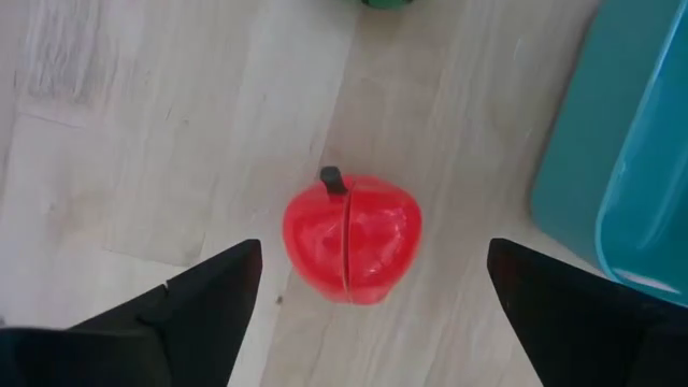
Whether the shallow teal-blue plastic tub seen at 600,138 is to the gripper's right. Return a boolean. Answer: true
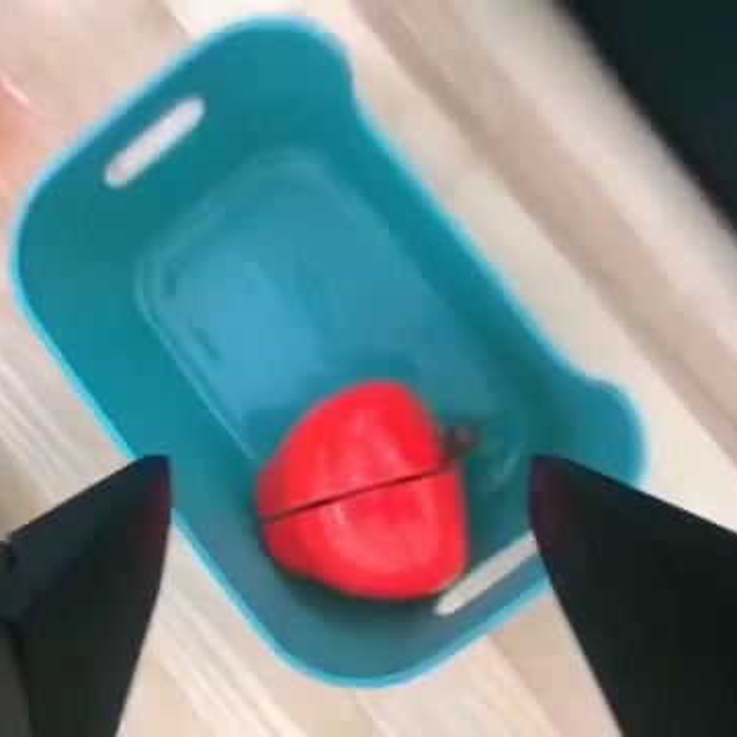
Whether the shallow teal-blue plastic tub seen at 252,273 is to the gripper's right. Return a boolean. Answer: false
